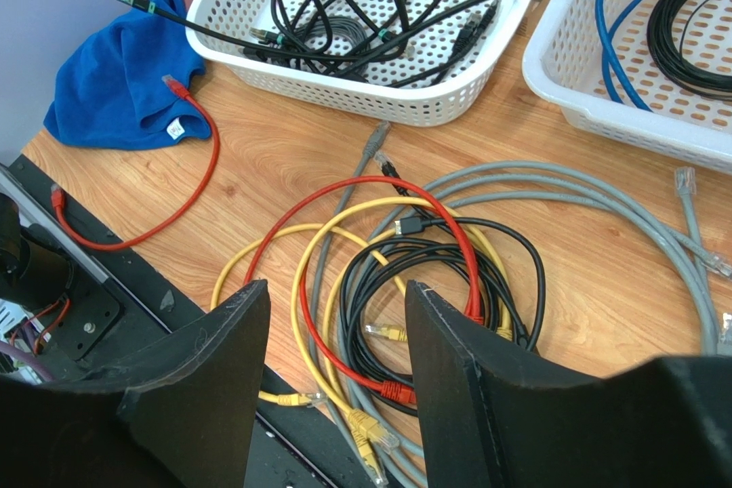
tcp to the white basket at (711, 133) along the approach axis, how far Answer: 149 millimetres.
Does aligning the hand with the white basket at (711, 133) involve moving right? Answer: Yes.
